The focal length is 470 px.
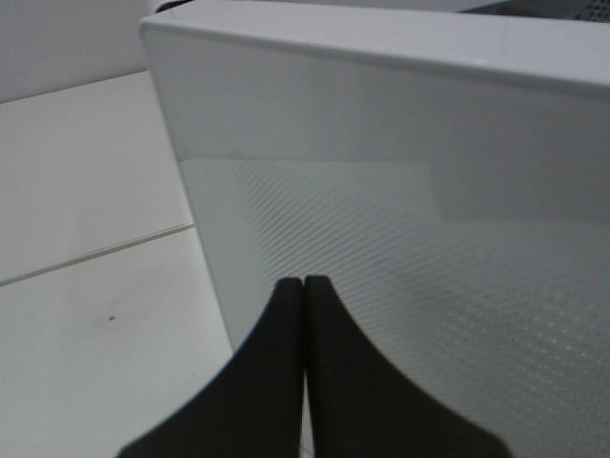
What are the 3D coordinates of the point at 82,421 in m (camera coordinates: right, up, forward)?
(-0.155, -0.149, 0.333)

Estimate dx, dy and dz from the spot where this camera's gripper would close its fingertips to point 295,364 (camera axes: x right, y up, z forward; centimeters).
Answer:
(-0.1, 0.3, -3.5)

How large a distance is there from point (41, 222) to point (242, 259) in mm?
453

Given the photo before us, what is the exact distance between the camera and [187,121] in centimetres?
19.5

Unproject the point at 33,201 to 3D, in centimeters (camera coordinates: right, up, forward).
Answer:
(-35.2, 0.8, 62.0)

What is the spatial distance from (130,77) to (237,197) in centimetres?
94.2

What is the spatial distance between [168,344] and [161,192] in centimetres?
26.0

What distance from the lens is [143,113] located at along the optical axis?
2.731 feet

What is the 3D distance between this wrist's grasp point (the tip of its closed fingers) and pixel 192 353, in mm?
276

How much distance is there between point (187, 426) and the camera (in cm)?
6.3

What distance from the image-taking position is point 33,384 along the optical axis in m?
0.368

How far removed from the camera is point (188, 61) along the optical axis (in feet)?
0.566

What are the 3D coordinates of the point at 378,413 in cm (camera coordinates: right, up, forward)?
(1.0, -2.8, 6.4)

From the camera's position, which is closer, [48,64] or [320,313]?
[320,313]

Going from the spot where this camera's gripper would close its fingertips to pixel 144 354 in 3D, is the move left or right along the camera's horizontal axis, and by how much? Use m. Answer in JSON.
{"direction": "left", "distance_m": 0.126}

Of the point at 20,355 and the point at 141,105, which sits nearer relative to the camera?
the point at 20,355

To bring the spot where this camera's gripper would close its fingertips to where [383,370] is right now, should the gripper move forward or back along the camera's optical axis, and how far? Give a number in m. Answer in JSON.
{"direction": "back", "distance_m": 0.043}

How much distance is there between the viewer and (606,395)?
0.119m

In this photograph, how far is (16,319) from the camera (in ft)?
1.427

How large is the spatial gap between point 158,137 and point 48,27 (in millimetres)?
332

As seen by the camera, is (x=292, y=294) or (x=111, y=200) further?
(x=111, y=200)

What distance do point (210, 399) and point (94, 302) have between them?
414mm

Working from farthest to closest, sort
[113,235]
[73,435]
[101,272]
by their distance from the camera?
[113,235], [101,272], [73,435]

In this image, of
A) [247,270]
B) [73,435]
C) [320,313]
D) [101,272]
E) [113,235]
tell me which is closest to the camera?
[320,313]

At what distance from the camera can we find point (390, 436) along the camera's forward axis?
58 mm

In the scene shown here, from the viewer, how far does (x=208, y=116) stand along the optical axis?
18.2 centimetres
